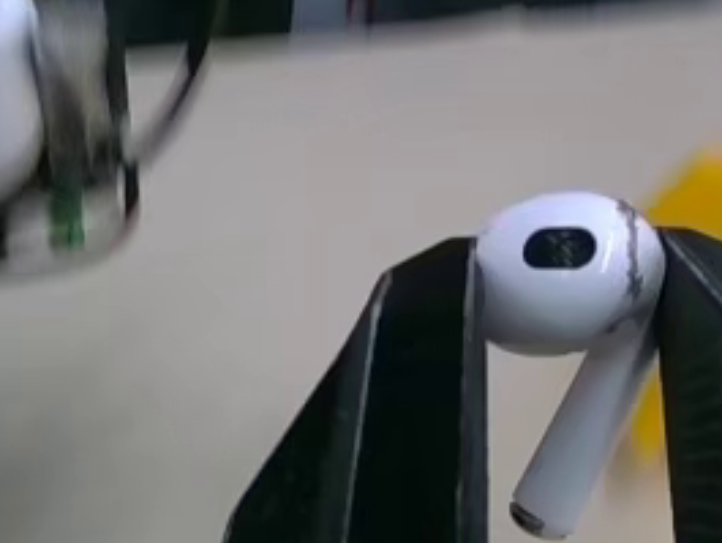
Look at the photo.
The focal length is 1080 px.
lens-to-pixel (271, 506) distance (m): 0.068
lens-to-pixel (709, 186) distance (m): 0.416
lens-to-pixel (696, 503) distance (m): 0.076
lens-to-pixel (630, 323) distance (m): 0.097
